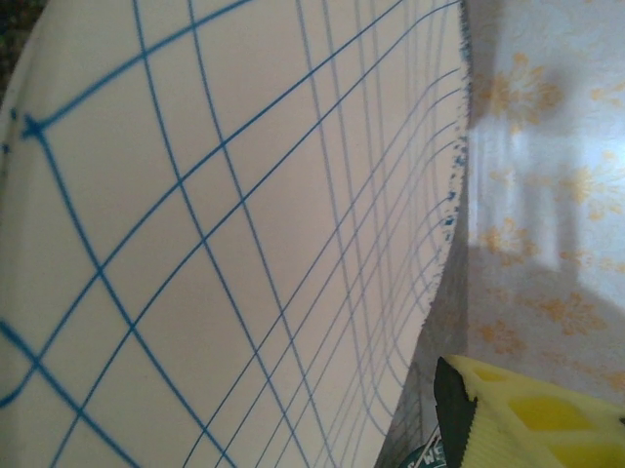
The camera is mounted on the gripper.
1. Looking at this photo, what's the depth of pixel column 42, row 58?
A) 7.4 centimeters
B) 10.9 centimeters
A
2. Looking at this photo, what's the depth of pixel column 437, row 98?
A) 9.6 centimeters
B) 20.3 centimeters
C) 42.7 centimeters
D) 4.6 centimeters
B
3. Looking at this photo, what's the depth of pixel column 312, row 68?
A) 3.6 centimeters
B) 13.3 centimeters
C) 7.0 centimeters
B
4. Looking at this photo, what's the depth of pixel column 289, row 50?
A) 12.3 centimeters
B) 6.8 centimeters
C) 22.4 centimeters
A
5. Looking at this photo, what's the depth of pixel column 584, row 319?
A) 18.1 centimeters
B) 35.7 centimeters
B
